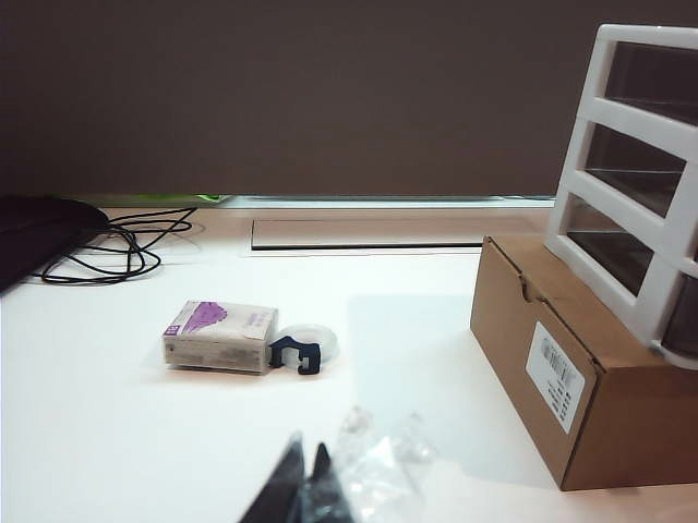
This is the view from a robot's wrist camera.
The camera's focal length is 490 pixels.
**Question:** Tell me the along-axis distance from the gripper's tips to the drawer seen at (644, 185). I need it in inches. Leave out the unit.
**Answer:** 9.3

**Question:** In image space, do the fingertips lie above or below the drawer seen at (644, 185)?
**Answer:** below

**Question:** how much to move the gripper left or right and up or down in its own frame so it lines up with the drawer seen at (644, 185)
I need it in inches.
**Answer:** right 7.4, then down 1.2

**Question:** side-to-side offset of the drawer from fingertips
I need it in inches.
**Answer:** right 7.4

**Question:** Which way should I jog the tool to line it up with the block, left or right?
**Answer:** left

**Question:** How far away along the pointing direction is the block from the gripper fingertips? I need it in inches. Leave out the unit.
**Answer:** 9.3

